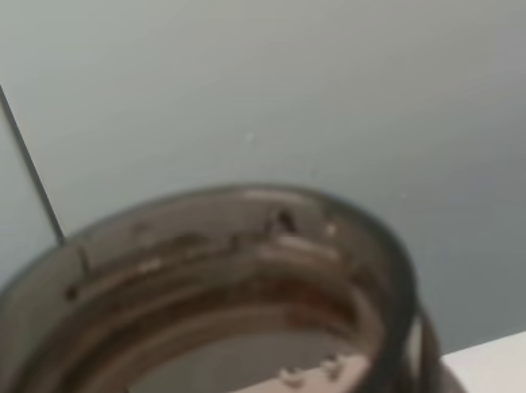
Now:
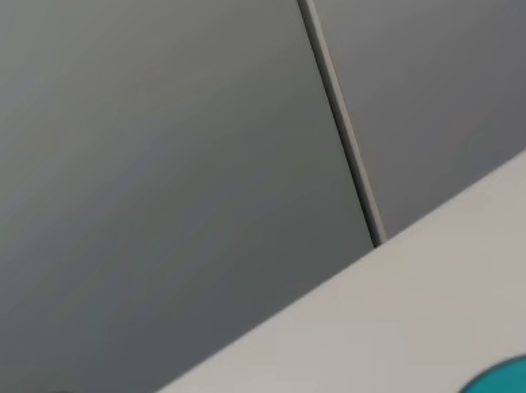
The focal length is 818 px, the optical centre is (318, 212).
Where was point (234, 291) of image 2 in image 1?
out of view
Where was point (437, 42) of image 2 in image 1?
out of view
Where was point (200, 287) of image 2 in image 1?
[520, 261]
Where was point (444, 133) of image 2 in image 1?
out of view
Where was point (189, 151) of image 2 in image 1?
out of view
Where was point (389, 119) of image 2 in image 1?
out of view
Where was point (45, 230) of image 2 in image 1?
[411, 143]
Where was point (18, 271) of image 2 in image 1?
[371, 176]
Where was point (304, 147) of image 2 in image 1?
out of view
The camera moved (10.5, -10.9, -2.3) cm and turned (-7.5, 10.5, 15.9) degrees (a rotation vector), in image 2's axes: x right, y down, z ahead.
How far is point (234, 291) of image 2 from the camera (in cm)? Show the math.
In image 1: out of view, so can't triangulate
Depth ≈ 56.6 cm
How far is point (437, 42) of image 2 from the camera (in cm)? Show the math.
In image 1: out of view, so can't triangulate
Depth ≈ 53.4 cm
